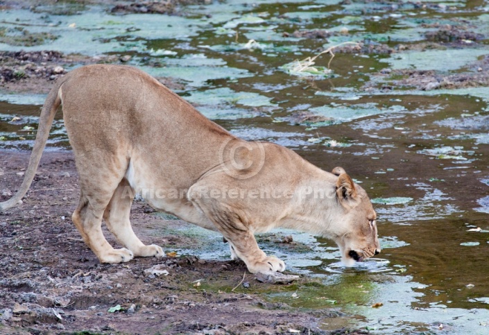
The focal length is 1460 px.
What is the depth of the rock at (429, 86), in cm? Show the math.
Opposite edges: (420, 88), (441, 84)
True size ≈ 34.3 cm
Size in the image = √((441 - 420)² + (88 - 84)²) = 21 px
Depth = focal length · true size / size in the image = 1460 · 34.3 / 21 = 2384.7 cm
